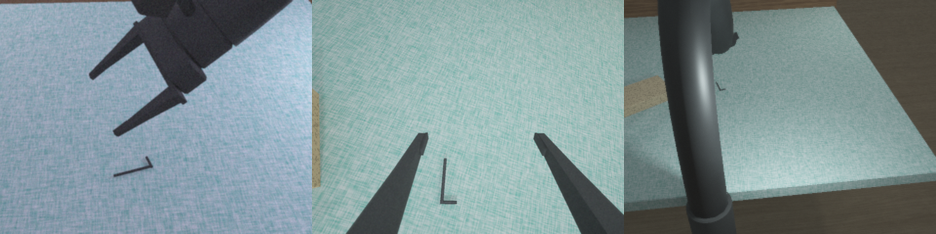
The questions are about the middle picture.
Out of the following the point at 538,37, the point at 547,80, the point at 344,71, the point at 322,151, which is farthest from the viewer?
the point at 538,37

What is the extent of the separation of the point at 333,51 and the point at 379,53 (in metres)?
0.06

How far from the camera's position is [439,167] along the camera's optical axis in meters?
0.22

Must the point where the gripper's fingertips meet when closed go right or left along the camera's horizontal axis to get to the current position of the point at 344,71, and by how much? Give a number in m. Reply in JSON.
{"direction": "left", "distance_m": 0.176}

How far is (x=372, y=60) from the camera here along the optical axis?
25.1 centimetres

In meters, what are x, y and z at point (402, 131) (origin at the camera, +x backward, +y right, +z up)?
(-0.225, -0.084, -0.018)

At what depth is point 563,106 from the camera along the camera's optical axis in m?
0.30

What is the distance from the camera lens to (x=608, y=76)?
13.71 inches

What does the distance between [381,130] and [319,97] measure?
0.09 metres

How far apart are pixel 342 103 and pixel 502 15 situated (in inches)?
12.38

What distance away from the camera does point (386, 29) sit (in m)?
0.27

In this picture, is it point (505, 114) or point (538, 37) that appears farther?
point (538, 37)

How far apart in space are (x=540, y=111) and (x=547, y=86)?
0.05 m

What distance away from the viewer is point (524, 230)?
0.21 m

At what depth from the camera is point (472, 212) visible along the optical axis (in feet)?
0.69

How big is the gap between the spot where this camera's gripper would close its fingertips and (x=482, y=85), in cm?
15.4

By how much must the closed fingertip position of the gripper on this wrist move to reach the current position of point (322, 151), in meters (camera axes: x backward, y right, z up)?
(-0.063, -0.174, -0.024)

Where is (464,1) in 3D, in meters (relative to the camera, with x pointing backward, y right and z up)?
(-0.335, -0.006, 0.221)

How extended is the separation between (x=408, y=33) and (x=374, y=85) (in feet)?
0.35

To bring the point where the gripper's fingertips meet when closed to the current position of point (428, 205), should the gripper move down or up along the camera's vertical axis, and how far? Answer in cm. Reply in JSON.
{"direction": "down", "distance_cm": 8.7}

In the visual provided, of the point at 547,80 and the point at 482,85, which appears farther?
the point at 547,80

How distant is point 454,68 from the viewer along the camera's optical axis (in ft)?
0.91

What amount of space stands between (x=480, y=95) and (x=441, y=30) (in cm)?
13.2

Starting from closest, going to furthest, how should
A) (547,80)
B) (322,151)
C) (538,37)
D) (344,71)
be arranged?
(322,151) < (344,71) < (547,80) < (538,37)

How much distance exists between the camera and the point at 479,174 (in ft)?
0.74

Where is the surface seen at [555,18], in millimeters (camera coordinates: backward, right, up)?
(-378, 188, 212)

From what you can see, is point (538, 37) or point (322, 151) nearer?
point (322, 151)
